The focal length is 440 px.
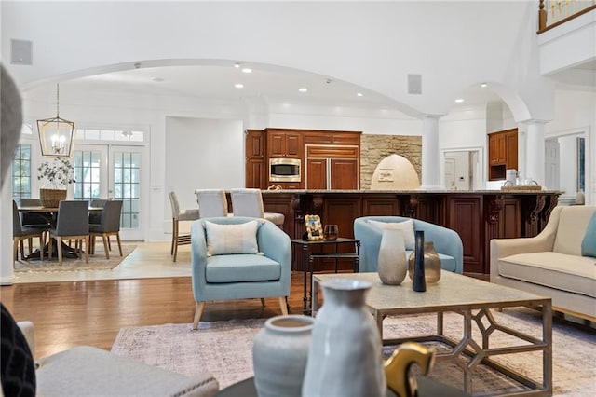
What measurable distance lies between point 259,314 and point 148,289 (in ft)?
5.02

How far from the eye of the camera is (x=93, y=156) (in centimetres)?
918

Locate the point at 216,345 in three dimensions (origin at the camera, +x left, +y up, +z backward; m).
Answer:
(0.53, -0.95, -2.83)

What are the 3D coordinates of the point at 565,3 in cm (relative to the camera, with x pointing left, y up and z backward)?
(-370, 270, -605)

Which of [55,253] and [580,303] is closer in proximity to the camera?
[580,303]

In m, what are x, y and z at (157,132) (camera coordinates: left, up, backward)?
(2.99, 1.40, -9.35)

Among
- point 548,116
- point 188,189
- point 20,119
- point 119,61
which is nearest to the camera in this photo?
point 20,119

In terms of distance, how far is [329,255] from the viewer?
355 cm

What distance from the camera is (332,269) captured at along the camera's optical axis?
5.52m

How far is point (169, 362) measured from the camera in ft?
8.32

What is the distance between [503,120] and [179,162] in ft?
24.5

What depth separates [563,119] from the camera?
7.98 metres

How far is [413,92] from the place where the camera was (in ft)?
19.4

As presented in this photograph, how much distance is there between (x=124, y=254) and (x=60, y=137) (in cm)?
209

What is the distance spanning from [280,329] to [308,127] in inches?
348

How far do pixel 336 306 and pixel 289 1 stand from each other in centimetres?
535

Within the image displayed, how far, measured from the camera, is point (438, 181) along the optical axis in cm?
602

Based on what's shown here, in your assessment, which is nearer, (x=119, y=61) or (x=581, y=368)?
(x=581, y=368)

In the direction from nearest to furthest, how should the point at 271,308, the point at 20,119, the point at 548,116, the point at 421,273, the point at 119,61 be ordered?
the point at 20,119
the point at 421,273
the point at 271,308
the point at 119,61
the point at 548,116

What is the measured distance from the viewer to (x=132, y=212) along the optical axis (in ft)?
30.9

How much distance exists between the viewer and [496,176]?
978cm

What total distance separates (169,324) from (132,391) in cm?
225

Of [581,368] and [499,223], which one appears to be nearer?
[581,368]
